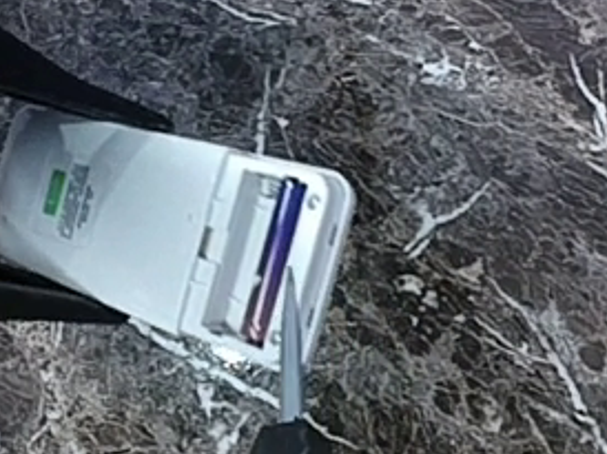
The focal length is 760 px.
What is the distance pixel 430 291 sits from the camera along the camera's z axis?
0.42 m

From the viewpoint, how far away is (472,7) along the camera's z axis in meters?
0.53

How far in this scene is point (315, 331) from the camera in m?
0.20

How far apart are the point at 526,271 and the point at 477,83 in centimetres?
14.1

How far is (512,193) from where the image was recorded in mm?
449

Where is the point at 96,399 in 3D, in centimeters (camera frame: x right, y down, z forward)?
(-11.8, 9.9, 41.6)

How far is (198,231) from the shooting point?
208mm

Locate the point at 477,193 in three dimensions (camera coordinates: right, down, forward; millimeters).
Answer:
(105, -20, 452)

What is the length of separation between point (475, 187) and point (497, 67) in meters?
0.10

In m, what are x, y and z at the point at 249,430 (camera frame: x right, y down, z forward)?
(-0.029, 0.109, 0.398)

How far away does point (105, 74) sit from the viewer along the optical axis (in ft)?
1.78

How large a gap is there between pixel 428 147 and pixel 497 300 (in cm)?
11.1

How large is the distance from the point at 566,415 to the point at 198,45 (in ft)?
1.18

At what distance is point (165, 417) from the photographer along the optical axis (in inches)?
16.01

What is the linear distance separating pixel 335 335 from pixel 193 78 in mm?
221

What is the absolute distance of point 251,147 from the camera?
19.32 inches

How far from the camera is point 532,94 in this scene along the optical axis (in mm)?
483

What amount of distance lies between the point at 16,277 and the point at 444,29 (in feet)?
1.24
